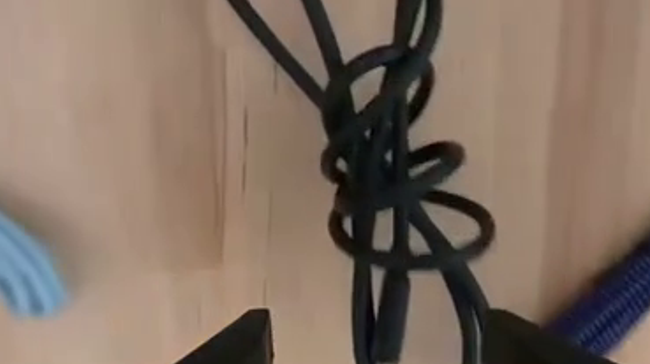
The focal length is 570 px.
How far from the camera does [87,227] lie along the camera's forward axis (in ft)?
0.61

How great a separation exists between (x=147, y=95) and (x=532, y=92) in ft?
0.41

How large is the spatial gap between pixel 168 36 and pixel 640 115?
156 millimetres

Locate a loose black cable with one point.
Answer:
(388, 196)

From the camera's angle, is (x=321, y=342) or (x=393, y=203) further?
(x=321, y=342)

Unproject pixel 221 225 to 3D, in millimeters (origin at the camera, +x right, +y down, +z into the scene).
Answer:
(-34, 15, 189)

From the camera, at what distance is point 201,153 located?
0.19 m

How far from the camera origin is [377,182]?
0.17 m

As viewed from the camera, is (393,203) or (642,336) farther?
(642,336)

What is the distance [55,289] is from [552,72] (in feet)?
0.57

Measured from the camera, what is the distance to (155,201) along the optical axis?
187 mm

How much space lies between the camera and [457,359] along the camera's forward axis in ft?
0.66

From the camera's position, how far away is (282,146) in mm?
188

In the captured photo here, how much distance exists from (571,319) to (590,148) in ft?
0.19

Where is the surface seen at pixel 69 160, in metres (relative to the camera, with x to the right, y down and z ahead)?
(-0.081, -0.006, 0.184)

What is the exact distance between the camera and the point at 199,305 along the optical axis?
7.55 inches

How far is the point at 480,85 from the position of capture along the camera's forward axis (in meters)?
0.19
